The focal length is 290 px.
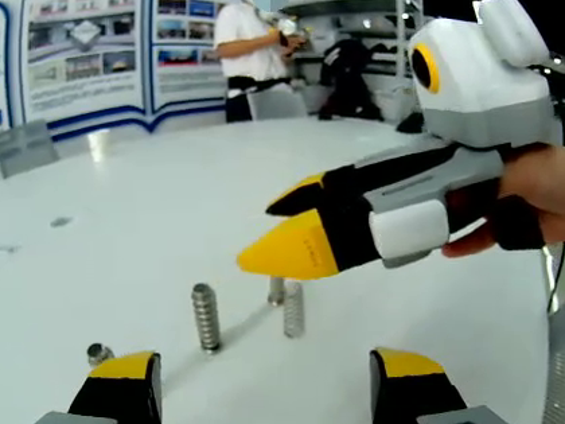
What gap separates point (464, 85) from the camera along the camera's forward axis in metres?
0.097

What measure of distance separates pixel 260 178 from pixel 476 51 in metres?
0.471

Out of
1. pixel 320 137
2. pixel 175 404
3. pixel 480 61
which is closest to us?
pixel 480 61

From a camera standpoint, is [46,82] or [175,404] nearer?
[175,404]

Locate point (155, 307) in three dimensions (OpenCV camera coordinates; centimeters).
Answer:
(-11.0, 8.3, 22.1)

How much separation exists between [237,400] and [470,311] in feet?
0.727

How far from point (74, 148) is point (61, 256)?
1910mm

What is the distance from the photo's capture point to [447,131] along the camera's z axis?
0.430ft

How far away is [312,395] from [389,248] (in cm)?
11.4

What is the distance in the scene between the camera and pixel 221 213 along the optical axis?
39.8 cm

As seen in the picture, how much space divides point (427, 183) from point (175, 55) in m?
2.448

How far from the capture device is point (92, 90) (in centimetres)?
158.6

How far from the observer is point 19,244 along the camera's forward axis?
284mm

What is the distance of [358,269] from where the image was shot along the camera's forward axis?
0.285 metres

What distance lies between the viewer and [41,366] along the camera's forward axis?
137mm

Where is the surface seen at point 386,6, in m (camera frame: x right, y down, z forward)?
(0.946, -1.790, 1.895)

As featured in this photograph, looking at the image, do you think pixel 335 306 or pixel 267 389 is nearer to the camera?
pixel 267 389

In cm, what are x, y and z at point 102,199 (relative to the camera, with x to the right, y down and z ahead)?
(-31.8, -2.4, 43.6)

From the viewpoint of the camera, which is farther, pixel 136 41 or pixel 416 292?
pixel 136 41

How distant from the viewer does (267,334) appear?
205 millimetres

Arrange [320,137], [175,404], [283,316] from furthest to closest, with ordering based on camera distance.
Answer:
[320,137], [283,316], [175,404]

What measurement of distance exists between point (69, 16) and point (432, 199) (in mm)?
2307

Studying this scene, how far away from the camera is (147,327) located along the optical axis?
19.9 centimetres
